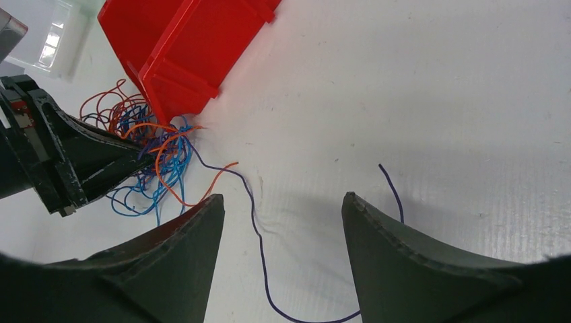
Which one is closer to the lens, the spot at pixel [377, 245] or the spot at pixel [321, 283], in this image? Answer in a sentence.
I'd say the spot at pixel [377, 245].
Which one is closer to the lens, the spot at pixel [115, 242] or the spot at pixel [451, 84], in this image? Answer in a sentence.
I'd say the spot at pixel [451, 84].
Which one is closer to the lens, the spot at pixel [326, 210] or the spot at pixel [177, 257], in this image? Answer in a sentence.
I'd say the spot at pixel [177, 257].
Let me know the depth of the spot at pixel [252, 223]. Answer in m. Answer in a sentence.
It's 0.250 m away.
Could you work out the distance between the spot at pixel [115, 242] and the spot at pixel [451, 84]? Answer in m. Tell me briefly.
approx 0.374 m
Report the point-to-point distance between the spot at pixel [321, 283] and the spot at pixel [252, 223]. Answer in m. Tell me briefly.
Around 0.076 m, point to point.
